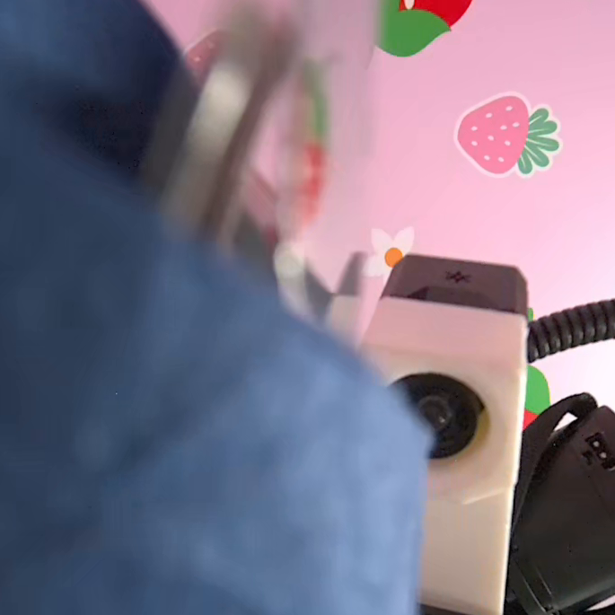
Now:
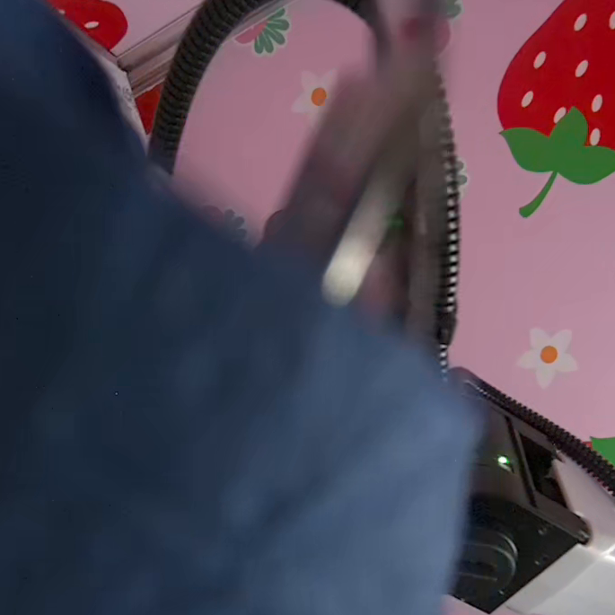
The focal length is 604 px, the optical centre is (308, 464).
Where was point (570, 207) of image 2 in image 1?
[394, 85]
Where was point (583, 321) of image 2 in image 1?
[424, 216]
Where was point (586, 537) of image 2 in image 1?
moved
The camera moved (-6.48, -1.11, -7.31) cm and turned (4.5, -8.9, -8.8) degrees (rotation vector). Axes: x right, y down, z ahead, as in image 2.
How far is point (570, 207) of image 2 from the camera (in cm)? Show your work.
Same point in image 1: (394, 85)
Lens distortion: small, but non-square pixels can throw off triangulation
Estimated depth ≈ 65.5 cm
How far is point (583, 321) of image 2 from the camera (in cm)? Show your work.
Same point in image 1: (424, 216)
Lens distortion: small, but non-square pixels can throw off triangulation
Estimated depth ≈ 67.2 cm
